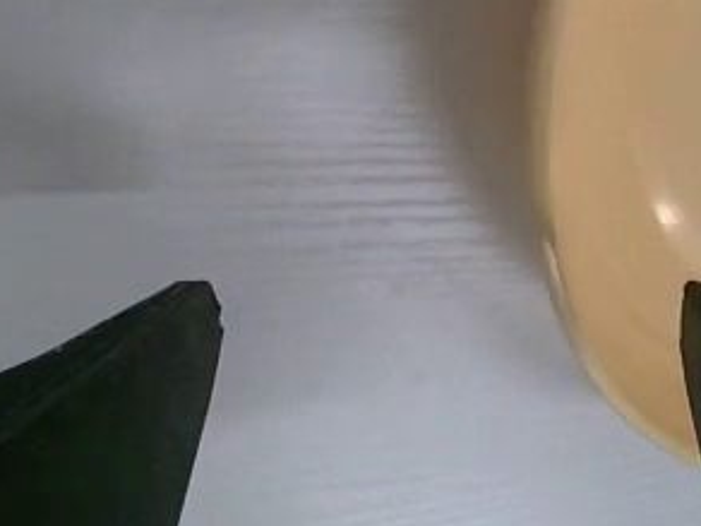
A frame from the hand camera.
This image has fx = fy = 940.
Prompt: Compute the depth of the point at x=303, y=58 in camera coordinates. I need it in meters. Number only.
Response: 0.163

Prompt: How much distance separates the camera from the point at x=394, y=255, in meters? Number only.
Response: 0.189

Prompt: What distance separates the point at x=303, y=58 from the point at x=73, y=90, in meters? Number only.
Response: 0.038

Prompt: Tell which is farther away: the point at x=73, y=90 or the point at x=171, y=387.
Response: point at x=73, y=90

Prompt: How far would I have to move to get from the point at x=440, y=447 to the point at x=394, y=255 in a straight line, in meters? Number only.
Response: 0.056

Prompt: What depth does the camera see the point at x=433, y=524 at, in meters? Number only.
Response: 0.234

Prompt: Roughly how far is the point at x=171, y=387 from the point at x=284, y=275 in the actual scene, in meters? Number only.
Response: 0.053

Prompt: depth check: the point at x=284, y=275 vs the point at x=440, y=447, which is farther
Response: point at x=440, y=447

